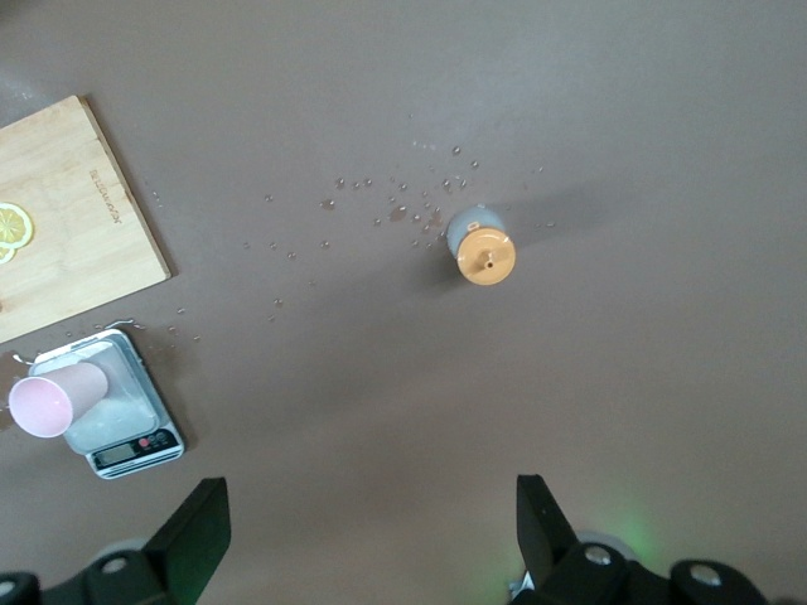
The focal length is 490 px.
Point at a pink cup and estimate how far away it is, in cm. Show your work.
Location: (48, 402)
Edges: (51, 371), (67, 426)
Apparent size = √((67 - 51)² + (426 - 371)²) = 57 px
Actual size ≈ 6.8 cm
Distance = focal length · actual size / apparent size = 490 · 6.8 / 57 = 58.5 cm
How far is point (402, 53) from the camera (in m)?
0.552
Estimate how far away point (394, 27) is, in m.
0.546
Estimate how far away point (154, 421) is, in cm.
66.3
